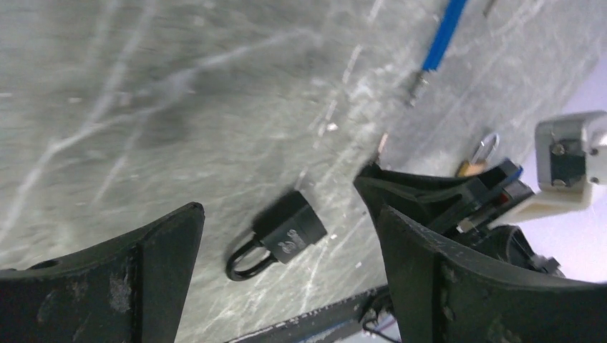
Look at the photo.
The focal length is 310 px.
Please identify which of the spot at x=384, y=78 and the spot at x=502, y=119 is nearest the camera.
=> the spot at x=384, y=78
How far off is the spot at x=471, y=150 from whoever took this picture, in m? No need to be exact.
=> 0.43 metres
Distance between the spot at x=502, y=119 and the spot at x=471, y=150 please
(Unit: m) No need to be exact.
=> 0.07 metres
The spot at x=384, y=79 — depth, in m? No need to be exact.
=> 0.25 metres
